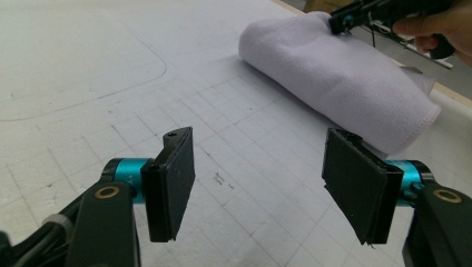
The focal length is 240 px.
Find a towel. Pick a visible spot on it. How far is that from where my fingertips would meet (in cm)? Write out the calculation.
Where the fingertips would meet: pixel (256, 149), depth ≈ 11.4 cm
Towel: pixel (344, 78), depth ≈ 21.0 cm
Ahead = object depth - fingertip depth = 21.0 - 11.4 = 9.6 cm
Right of the fingertips ≈ 8.5 cm
Down from the fingertips ≈ -5.6 cm
Distance = √(ahead² + right² + down²) = √(9.6² + 8.5² + (-5.6)²) = 14.0 cm
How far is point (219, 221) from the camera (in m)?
0.141
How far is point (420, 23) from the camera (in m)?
0.274
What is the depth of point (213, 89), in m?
0.229
